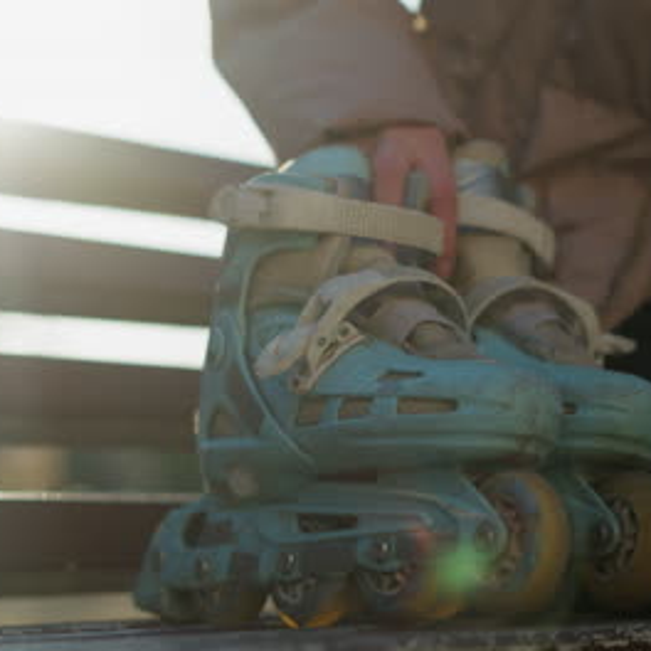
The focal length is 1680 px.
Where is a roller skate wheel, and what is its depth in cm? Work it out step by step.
Position in the image: (526, 546)
Edges: (521, 615), (531, 474)
Apparent span = √((531 − 521)² + (615 − 474)²) = 141 px
Actual span ≈ 7.3 cm
Distance = focal length × actual span ÷ apparent span = 1680 × 7.3 ÷ 141 = 87.0 cm
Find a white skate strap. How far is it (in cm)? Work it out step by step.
Position in the image: (324, 215)
Edges: (213, 200), (440, 230)
Apparent span = √((440 − 213)² + (230 − 200)²) = 229 px
Actual span ≈ 13.3 cm
Distance = focal length × actual span ÷ apparent span = 1680 × 13.3 ÷ 229 = 97.6 cm
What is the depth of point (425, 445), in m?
0.867
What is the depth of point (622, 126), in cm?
116.9
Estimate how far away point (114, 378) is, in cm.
130.9
